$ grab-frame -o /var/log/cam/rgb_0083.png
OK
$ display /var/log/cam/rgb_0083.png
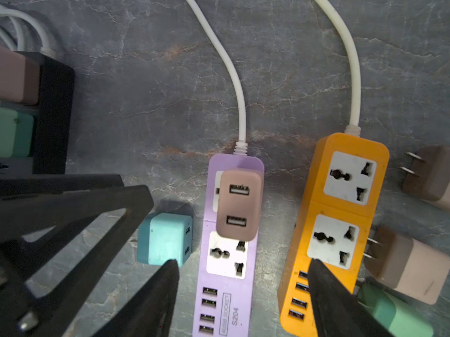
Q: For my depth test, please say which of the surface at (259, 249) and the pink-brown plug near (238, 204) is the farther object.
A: Measured from the camera, the farther of the surface at (259, 249) and the pink-brown plug near (238, 204) is the surface at (259, 249).
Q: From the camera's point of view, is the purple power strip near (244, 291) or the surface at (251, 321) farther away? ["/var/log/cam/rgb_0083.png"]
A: For the surface at (251, 321) versus the purple power strip near (244, 291), the deeper object is the surface at (251, 321).
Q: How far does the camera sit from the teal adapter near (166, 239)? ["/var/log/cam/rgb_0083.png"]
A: Relative to the camera, the teal adapter near (166, 239) sits at a depth of 18.4cm.
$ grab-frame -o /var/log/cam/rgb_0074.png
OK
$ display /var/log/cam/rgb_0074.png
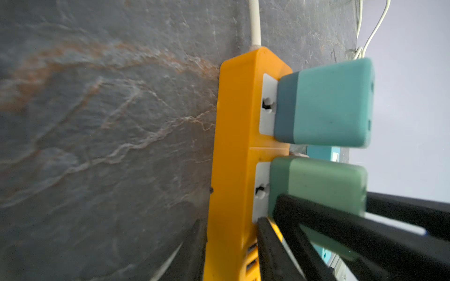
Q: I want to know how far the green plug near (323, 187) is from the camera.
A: The green plug near (323, 187) is at a depth of 8.1cm.
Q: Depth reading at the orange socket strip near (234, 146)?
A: The orange socket strip near (234, 146) is at a depth of 9.6cm.
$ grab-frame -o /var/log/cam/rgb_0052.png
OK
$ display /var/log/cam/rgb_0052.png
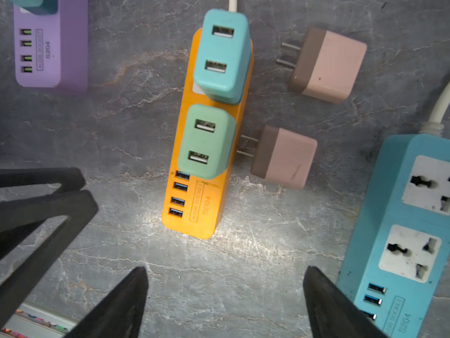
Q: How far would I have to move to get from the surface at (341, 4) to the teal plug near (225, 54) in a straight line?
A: The teal plug near (225, 54) lies at a distance from the surface at (341, 4) of about 13.2cm.
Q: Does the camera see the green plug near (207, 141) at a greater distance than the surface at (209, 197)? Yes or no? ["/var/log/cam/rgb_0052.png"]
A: No.
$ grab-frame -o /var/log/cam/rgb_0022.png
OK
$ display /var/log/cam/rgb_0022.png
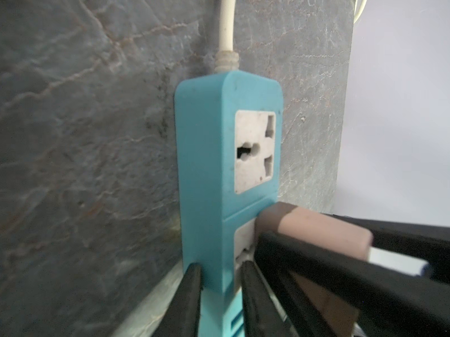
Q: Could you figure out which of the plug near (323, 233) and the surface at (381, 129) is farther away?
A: As for the plug near (323, 233) and the surface at (381, 129), the farther away is the surface at (381, 129).
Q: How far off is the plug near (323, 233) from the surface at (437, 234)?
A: The distance from the surface at (437, 234) to the plug near (323, 233) is 4.4cm.
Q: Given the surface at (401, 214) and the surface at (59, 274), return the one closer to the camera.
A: The surface at (401, 214) and the surface at (59, 274) differ in depth, and the closer of them is the surface at (59, 274).
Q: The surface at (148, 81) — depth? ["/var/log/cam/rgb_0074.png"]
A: The picture puts the surface at (148, 81) at a depth of 7.8cm.
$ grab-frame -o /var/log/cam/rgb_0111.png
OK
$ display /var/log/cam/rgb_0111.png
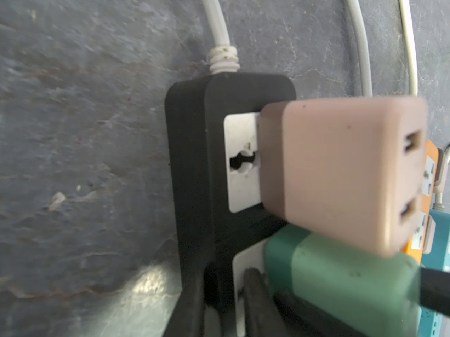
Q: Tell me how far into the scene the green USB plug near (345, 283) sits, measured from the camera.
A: The z-distance from the camera to the green USB plug near (345, 283) is 7.7cm.
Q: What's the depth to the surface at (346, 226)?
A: From the viewpoint of this photo, the surface at (346, 226) is 7.1cm away.
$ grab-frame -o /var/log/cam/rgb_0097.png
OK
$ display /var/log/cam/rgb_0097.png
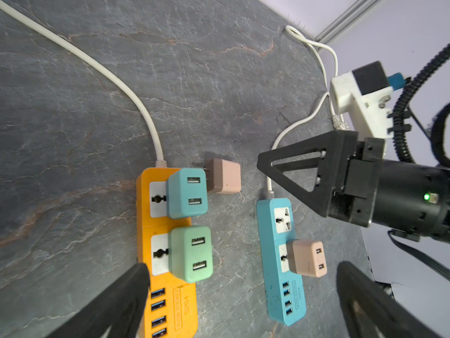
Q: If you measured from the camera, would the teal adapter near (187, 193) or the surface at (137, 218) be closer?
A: Comparing the teal adapter near (187, 193) and the surface at (137, 218), the smaller distance from the camera belongs to the teal adapter near (187, 193).
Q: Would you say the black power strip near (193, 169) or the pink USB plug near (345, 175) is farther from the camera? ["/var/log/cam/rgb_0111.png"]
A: Of the black power strip near (193, 169) and the pink USB plug near (345, 175), the one sitting further away is the black power strip.
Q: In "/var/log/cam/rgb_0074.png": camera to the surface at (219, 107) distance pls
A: The camera sees the surface at (219, 107) at a depth of 10.7cm.
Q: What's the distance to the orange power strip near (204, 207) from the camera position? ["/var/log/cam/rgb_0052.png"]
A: The orange power strip near (204, 207) appears at a camera distance of 17.2cm.
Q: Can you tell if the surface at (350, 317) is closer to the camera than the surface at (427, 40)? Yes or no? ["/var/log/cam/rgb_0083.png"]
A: Yes.
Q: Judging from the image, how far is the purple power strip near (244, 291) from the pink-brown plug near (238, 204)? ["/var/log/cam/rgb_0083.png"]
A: The direct distance between the purple power strip near (244, 291) and the pink-brown plug near (238, 204) works out to 9.0cm.
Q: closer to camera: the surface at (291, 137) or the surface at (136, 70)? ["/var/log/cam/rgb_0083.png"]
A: The surface at (291, 137) and the surface at (136, 70) differ in depth, and the closer of them is the surface at (291, 137).
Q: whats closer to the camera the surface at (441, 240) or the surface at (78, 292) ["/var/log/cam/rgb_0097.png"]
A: Looking at the surface at (441, 240) and the surface at (78, 292), the camera sits closer to the surface at (441, 240).
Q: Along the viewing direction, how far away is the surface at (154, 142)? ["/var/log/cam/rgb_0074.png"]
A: The range from the camera to the surface at (154, 142) is 8.2cm.
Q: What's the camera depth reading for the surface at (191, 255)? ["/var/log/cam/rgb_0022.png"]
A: In camera coordinates, the surface at (191, 255) has a depth of 10.0cm.
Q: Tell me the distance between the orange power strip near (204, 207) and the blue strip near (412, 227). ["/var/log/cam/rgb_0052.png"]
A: The estimated distance from the blue strip near (412, 227) to the orange power strip near (204, 207) is 15.5cm.
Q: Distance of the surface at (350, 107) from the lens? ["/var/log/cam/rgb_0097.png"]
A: The surface at (350, 107) sits 18.1cm from the camera.
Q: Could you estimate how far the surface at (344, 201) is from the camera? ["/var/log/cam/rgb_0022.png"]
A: The estimated depth of the surface at (344, 201) from the camera is 44.2cm.
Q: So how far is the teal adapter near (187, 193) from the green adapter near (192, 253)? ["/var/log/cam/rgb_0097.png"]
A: The segment joining the teal adapter near (187, 193) and the green adapter near (192, 253) has a length of 4.6cm.
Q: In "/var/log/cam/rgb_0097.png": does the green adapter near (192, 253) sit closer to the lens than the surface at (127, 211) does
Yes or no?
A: Yes.
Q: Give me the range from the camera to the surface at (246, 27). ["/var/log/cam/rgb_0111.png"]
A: In camera coordinates, the surface at (246, 27) has a depth of 12.1cm.
